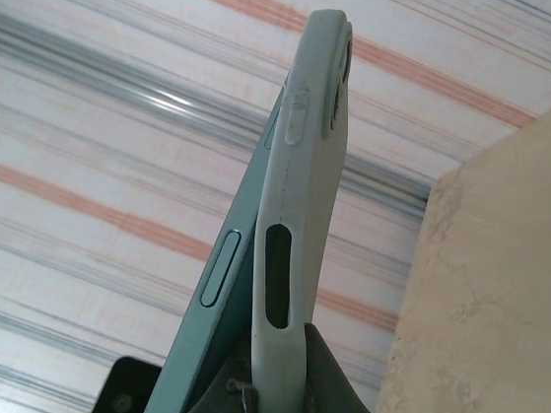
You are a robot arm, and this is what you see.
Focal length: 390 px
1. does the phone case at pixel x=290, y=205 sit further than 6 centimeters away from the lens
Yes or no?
Yes
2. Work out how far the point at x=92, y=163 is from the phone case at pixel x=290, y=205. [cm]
Approximately 74.4 centimeters
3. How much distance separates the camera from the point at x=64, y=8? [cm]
Approximately 64.8 centimeters
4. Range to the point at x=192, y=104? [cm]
Approximately 76.2 centimeters
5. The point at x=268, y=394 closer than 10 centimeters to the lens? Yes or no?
Yes
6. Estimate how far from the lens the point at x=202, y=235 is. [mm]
Approximately 723 millimeters
